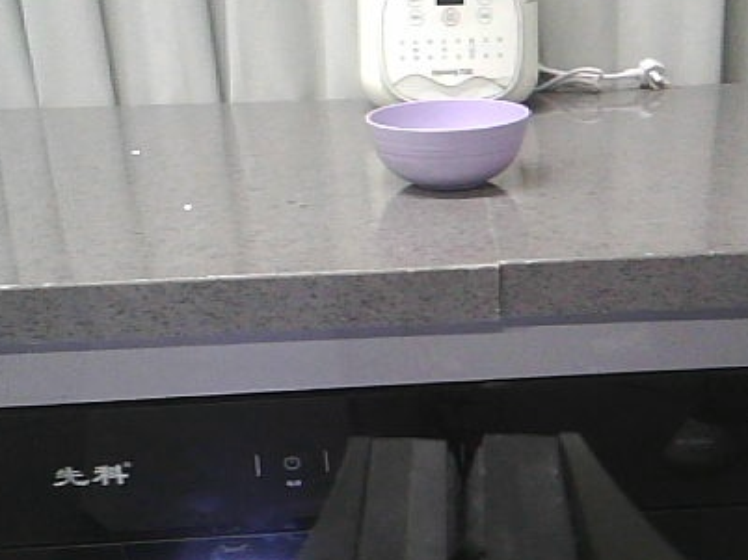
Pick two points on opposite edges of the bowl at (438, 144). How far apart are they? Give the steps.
Real size ≈ 11.5 cm
Endpoints: (374, 144), (520, 144)
Size in pixels = 520 − 374 = 146 px
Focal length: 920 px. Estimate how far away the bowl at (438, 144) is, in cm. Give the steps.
Distance from the camera = focal length × real size / size in pixels = 920 × 11.5 / 146 = 72.5 cm
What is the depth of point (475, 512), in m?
0.098
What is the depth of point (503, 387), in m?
0.628
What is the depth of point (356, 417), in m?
0.633
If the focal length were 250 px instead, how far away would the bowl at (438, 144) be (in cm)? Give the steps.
Distance from the camera = focal length × real size / size in pixels = 250 × 11.5 / 146 = 19.7 cm
